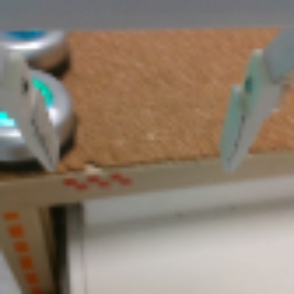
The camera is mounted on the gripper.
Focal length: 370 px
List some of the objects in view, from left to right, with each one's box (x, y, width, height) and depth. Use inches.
- round silver metal device: [0, 70, 74, 94]; 8.8 in
- round silver metal device: [0, 32, 70, 38]; 10.6 in

